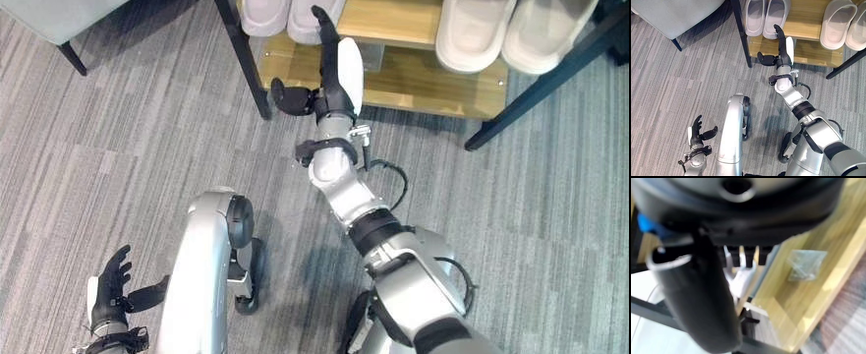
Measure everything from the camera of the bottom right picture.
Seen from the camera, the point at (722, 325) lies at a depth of 7.7 centimeters.
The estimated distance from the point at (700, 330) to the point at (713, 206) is 7.4 centimeters.
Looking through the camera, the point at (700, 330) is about 7.2 centimeters away.
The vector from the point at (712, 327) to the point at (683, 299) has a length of 2.9 centimeters.
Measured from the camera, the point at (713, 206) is 4.5 centimeters away.
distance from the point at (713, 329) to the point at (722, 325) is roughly 0.6 centimeters
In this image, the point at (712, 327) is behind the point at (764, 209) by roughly 2.9 centimeters.
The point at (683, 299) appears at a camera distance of 6.0 centimeters.
